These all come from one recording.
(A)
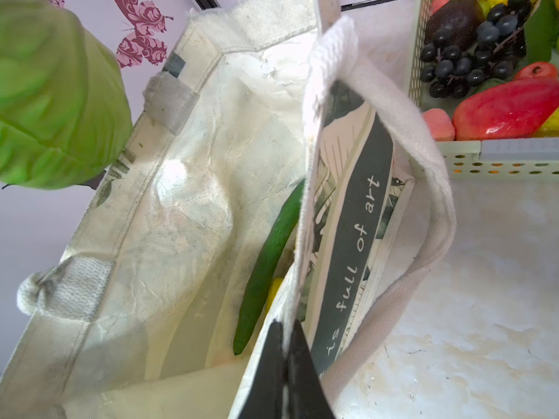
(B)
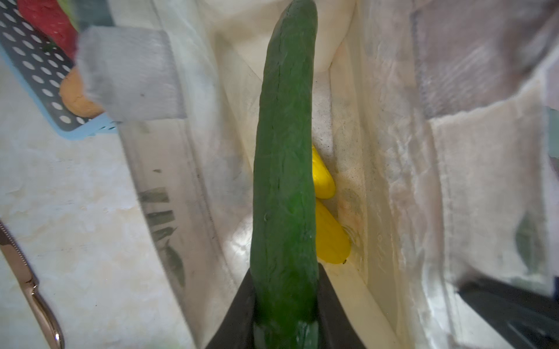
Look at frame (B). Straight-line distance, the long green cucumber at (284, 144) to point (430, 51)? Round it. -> about 6 centimetres
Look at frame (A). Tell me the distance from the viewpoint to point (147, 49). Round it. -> about 57 centimetres
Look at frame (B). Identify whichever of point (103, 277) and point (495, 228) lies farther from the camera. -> point (103, 277)
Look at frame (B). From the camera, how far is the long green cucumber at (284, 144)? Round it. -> about 7 centimetres
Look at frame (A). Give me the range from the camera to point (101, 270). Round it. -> about 19 centimetres
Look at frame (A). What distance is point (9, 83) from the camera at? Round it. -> about 11 centimetres
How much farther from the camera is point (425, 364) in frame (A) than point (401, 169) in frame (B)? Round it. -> 13 centimetres
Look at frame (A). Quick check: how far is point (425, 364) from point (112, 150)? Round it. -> about 32 centimetres
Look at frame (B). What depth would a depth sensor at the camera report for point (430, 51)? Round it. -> about 7 centimetres
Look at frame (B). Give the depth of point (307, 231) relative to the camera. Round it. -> about 7 centimetres
